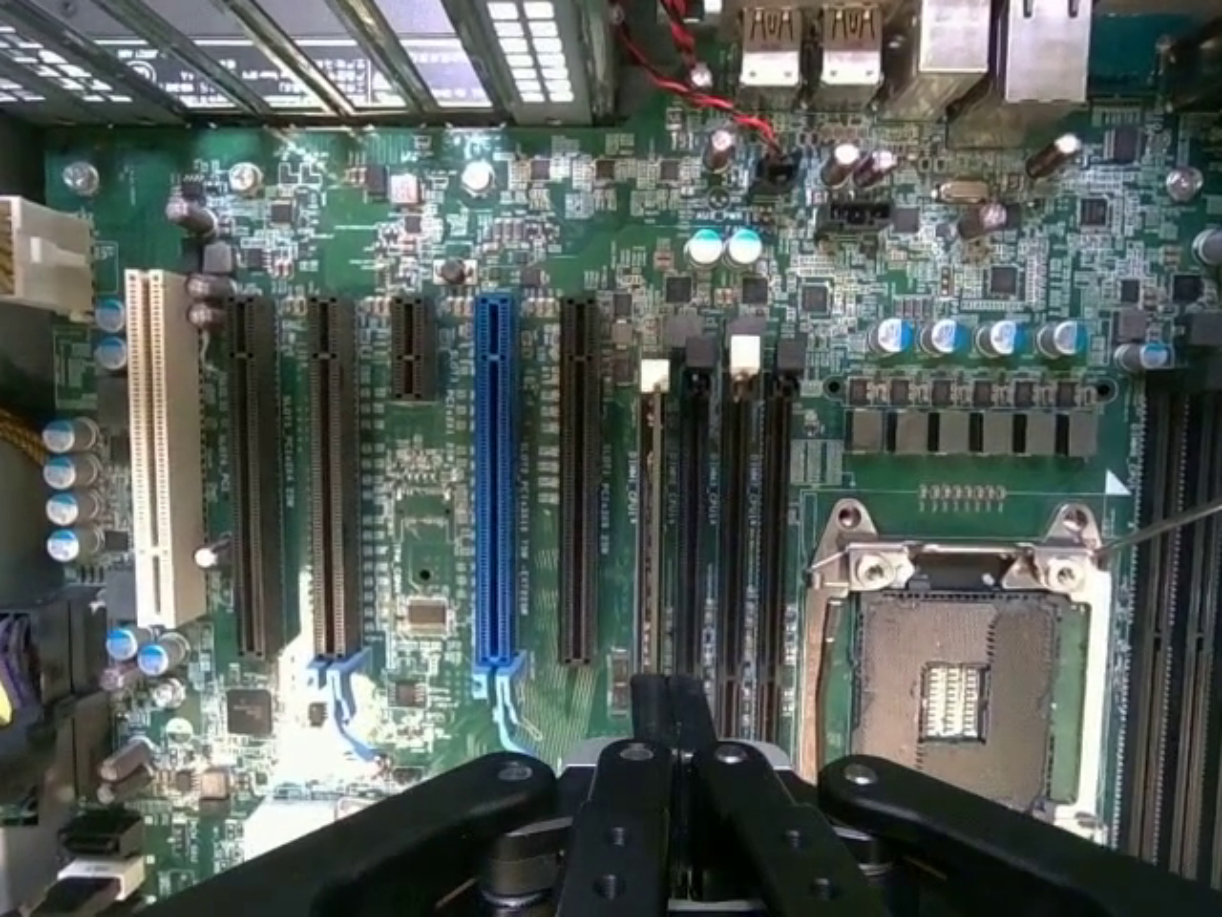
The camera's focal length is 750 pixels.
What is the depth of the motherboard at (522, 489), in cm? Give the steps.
Physical size ≈ 26.8 cm
Edge pixels: (73, 515), (1143, 455)
Apparent size = √((1143 - 73)² + (515 - 455)²) = 1072 px
Distance from the camera = focal length × physical size / apparent size = 750 × 26.8 / 1072 = 18.8 cm
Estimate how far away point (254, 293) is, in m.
0.189
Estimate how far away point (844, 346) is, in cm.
18.5
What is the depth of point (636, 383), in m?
0.187
